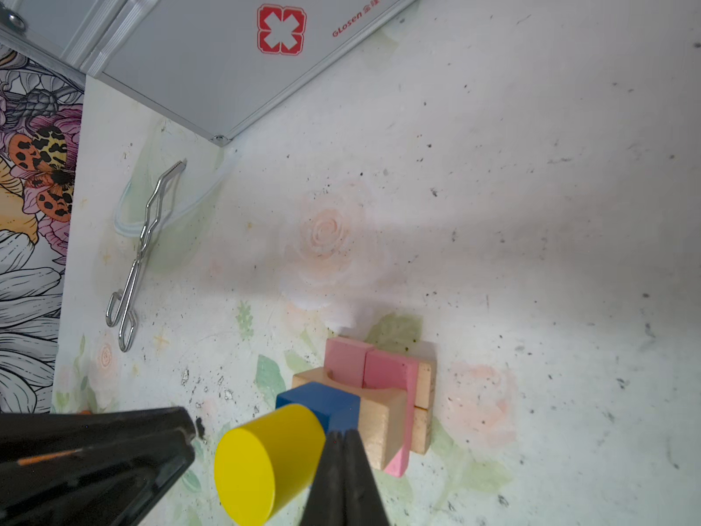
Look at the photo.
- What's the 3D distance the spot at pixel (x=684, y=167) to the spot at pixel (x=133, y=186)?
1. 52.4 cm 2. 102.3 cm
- 1.
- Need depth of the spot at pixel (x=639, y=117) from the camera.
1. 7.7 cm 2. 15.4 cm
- 2.
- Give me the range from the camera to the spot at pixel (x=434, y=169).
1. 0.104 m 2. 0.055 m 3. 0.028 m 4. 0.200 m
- 4.
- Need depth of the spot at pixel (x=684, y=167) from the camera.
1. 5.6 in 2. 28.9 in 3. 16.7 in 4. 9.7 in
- 1.
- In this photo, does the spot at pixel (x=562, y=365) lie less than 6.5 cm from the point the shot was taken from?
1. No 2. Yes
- 1.
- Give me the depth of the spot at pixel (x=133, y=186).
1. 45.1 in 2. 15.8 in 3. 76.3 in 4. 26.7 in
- 2.
